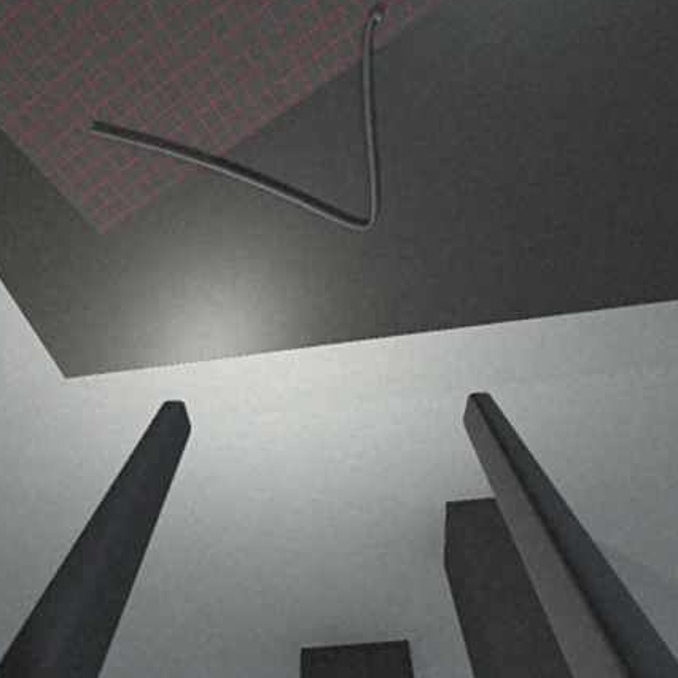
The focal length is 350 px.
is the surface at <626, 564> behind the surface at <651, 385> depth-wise yes
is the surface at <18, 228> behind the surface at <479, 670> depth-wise no
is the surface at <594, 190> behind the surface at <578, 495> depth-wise no
